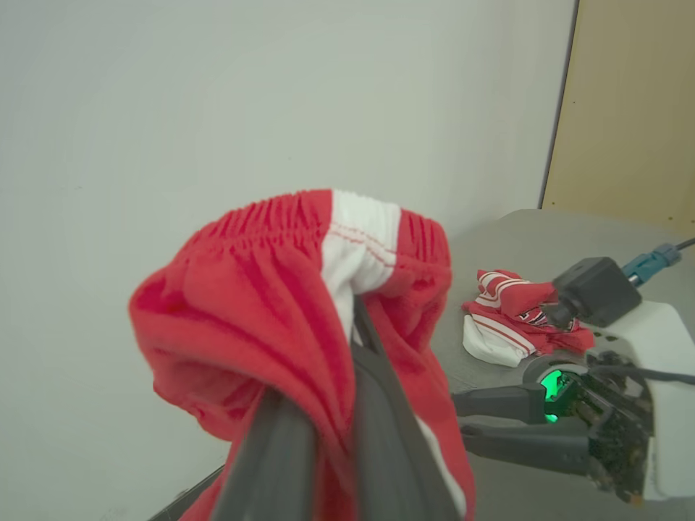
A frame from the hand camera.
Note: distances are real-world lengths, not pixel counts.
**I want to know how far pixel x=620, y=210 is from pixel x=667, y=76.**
About 22 inches, straight-line.

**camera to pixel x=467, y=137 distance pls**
39 inches or so.

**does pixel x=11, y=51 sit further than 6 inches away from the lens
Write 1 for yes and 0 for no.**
1

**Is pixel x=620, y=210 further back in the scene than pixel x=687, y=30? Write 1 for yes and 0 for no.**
1

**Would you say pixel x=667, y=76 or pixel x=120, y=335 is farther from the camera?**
Pixel x=667, y=76, it's more distant.

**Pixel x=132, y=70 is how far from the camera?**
Around 15 inches.

